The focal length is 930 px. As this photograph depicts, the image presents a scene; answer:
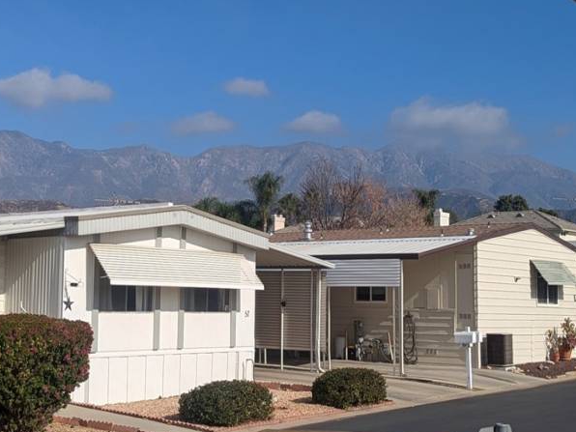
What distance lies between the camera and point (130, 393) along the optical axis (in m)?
17.4

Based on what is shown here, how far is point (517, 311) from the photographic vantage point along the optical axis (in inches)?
1044

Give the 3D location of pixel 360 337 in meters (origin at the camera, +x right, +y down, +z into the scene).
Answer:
(2.07, 3.46, 26.48)

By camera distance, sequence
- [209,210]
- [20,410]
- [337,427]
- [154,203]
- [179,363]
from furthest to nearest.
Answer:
[209,210]
[154,203]
[179,363]
[337,427]
[20,410]

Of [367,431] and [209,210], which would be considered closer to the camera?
[367,431]

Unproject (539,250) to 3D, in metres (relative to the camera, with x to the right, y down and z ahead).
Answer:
(7.50, 1.04, 27.90)

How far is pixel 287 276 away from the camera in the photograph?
25256mm

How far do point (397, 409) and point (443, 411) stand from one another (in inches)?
36.2

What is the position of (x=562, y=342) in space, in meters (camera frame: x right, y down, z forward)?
(8.22, 3.78, 28.02)

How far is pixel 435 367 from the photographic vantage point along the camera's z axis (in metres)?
24.9

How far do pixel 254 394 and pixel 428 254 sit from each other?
32.8ft

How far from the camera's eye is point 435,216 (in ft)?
107

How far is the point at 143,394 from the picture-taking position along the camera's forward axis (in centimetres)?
1765

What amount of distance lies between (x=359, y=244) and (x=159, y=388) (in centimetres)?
1044

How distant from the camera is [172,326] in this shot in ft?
60.0

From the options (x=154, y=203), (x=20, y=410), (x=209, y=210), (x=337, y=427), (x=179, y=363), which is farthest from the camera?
(x=209, y=210)

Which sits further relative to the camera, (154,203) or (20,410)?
(154,203)

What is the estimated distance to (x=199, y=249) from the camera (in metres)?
19.0

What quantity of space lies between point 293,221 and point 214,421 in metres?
50.9

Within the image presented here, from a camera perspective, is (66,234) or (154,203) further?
(154,203)

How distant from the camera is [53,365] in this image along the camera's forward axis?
41.1ft

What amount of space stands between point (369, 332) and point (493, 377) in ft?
14.1

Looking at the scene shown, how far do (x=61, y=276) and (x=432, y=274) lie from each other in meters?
12.3
